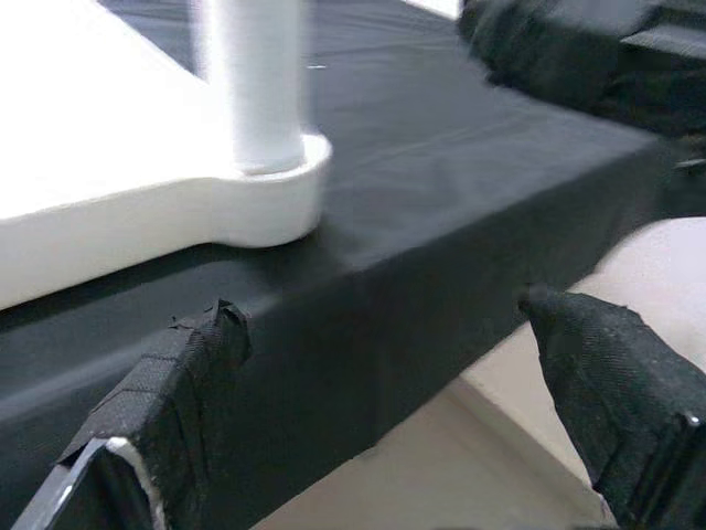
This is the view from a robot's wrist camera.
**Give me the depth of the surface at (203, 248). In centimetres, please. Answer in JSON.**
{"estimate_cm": 18.7}

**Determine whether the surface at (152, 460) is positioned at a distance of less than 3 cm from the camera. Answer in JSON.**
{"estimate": false}

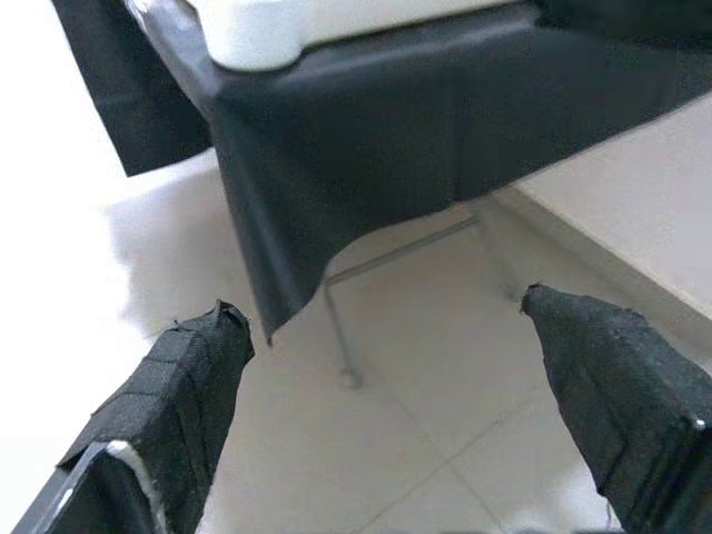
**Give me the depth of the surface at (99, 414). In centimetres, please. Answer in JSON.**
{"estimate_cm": 6.4}

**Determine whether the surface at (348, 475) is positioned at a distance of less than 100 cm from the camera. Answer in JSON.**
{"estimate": true}

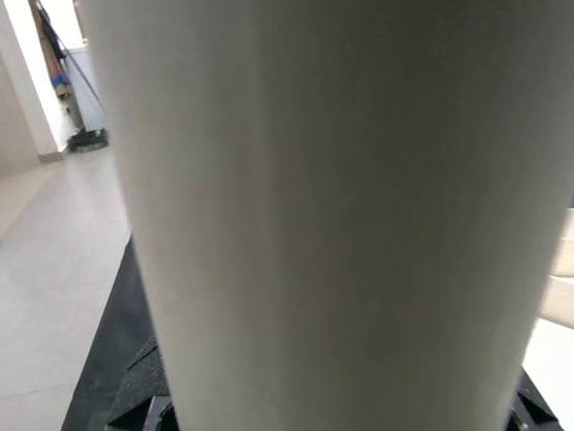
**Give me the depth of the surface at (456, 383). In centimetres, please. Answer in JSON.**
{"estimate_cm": 5.5}

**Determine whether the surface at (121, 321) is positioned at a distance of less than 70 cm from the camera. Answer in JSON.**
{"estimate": true}

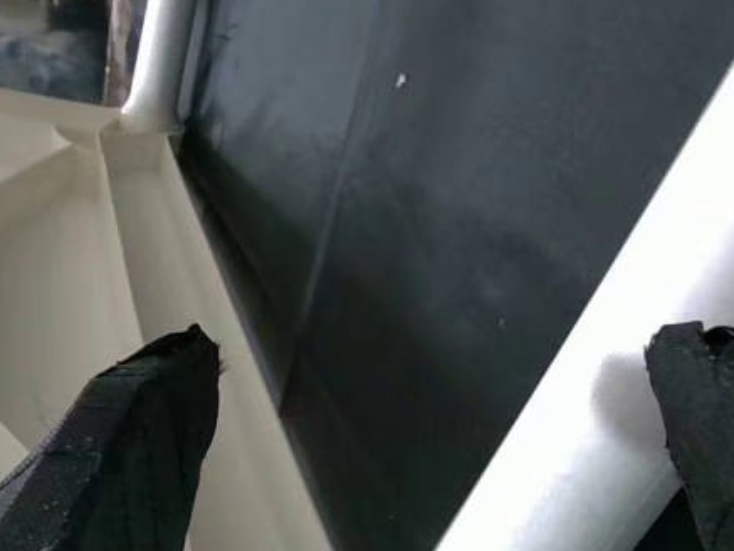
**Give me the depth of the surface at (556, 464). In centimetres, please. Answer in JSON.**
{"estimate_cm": 11.4}

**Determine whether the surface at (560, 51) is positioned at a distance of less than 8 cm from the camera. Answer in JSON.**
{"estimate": false}

